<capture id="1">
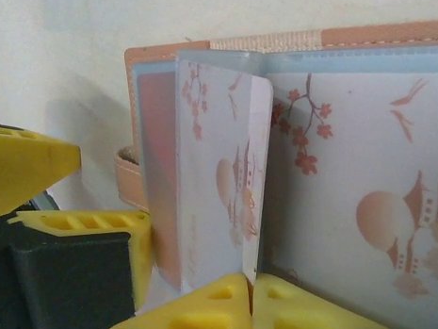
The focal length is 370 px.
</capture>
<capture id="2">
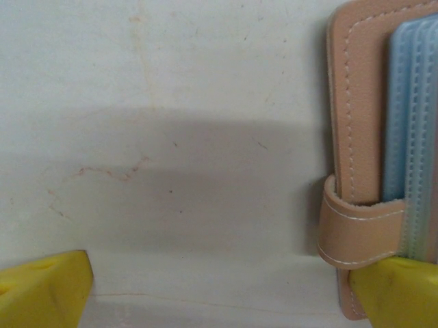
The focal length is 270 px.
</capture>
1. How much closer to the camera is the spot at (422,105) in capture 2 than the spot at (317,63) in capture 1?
2.3cm
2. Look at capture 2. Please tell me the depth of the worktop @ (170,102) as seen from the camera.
7.1cm
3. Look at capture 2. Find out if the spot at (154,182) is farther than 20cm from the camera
Nope
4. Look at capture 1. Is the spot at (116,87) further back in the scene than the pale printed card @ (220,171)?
Yep
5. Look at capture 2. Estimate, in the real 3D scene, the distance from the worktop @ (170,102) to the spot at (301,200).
4.8cm
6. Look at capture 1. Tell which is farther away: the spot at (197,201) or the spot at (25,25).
The spot at (25,25)
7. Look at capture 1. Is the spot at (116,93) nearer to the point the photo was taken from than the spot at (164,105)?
Nope
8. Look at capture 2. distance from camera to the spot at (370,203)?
7.4cm
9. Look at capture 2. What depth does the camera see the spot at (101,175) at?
7.9cm
